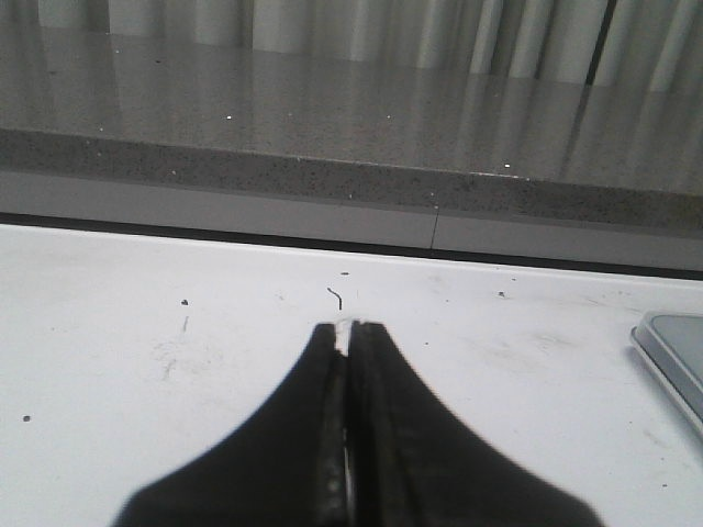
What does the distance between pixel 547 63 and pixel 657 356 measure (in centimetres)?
88.1

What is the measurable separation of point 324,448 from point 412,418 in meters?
0.014

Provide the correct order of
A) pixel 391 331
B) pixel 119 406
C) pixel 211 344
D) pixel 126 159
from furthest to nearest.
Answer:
pixel 126 159, pixel 391 331, pixel 211 344, pixel 119 406

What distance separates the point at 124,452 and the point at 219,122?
14.73 inches

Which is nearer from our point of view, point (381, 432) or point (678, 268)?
point (381, 432)

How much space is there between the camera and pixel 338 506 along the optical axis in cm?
6.6

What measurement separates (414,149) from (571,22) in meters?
0.705

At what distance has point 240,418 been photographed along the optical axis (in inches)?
13.18

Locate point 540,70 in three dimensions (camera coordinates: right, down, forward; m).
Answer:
(0.395, -0.353, 1.137)

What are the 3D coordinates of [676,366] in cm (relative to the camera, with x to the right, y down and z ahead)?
(22.0, 8.7, 37.0)

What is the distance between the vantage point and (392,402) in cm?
8.4

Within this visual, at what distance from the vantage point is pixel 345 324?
43.5cm

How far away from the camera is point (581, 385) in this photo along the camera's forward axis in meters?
0.395

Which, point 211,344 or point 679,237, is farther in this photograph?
point 679,237

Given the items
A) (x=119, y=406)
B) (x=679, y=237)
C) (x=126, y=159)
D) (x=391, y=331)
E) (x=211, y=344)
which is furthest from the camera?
(x=679, y=237)

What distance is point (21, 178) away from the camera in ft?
1.690

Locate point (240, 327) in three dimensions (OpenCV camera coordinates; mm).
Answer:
(-87, 68, 415)

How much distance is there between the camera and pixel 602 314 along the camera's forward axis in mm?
486

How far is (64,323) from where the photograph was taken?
398 mm

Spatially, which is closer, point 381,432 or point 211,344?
point 381,432

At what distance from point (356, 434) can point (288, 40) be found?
3.593 feet

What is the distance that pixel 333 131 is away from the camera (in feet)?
1.969

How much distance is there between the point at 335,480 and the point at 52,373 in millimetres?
345
